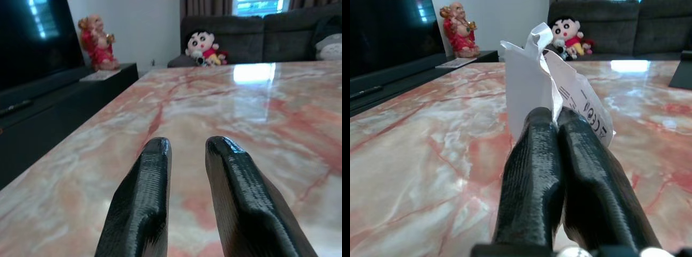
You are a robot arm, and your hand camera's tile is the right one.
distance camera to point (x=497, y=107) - 45cm.
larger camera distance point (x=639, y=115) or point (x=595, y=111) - Point (x=639, y=115).
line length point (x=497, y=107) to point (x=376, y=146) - 22cm.
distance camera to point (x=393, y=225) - 22cm.
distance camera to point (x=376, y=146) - 37cm.
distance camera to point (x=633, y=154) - 28cm.
